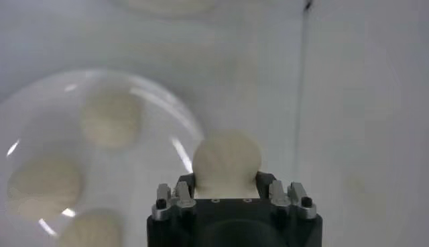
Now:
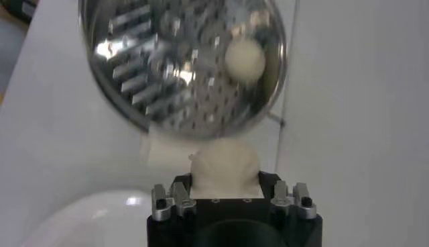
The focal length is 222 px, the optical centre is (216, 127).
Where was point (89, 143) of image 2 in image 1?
[53, 11]
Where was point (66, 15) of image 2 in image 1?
out of view
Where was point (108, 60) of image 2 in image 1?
out of view
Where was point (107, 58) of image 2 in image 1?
out of view
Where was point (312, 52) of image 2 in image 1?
out of view
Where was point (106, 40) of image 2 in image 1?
out of view
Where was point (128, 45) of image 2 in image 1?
out of view
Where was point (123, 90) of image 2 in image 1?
out of view
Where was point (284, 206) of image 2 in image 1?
on the gripper
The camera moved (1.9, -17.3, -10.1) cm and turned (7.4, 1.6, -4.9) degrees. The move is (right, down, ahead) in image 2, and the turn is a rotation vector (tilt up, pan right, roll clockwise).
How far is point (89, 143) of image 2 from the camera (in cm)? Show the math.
Same point in image 1: (53, 11)
Lens distortion: small
With the camera's turn undone = (53, 11) rotated by (-7.4, -1.6, 4.9) degrees = (62, 31)
Shift in y = 31 - 143 = -112 px
Pixels from centre = 31 - 127 = -96 px
Depth = (focal length * move down - pixels from centre * move ahead) / shift = (222 * (-17.3) - (-96) * (-10.1)) / (-112) = (-3840.6 - 969.6) / (-112) = -4810.2 / (-112) = 42.9 cm
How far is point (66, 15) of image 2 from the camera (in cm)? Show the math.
Same point in image 1: out of view, so can't triangulate
Depth by eye ≈ 43.6 cm
